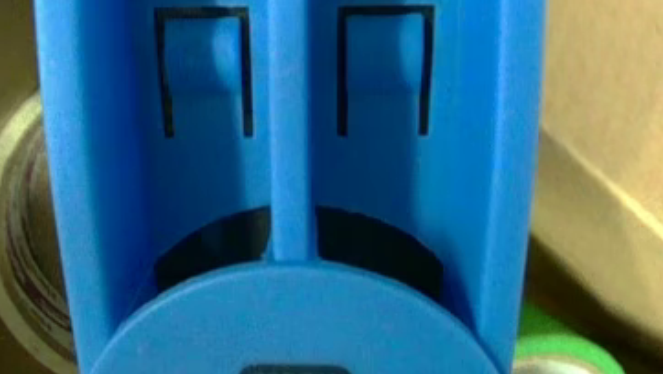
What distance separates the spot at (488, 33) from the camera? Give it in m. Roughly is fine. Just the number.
0.06
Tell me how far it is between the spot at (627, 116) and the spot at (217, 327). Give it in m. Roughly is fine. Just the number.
0.07
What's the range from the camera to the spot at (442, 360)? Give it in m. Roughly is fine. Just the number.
0.07
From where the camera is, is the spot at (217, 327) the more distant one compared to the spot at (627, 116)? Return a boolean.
False
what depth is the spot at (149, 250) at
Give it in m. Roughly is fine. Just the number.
0.07
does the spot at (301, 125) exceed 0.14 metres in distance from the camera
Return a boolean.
False
